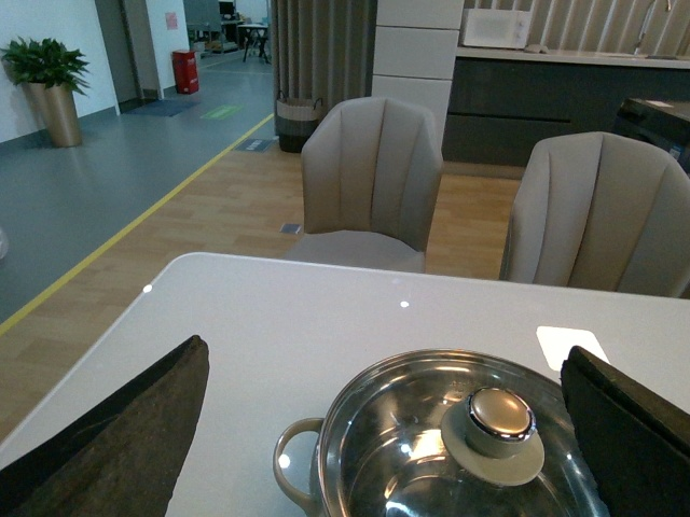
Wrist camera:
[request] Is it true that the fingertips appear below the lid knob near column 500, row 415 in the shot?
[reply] No.
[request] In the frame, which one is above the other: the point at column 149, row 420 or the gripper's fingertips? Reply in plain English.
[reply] The gripper's fingertips appear above the point at column 149, row 420 in the frame.
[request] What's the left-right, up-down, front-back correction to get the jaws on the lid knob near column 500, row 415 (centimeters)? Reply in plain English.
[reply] Should be 9.5 centimeters right, 15.8 centimeters down and 11.8 centimeters forward.
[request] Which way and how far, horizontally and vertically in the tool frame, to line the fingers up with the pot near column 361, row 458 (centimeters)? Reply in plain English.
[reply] Aligning the claw with the pot near column 361, row 458 in the gripper frame takes 0.6 centimeters right and 25.0 centimeters down.
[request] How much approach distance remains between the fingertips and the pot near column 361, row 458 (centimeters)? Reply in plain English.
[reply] Approx. 15.2 centimeters.
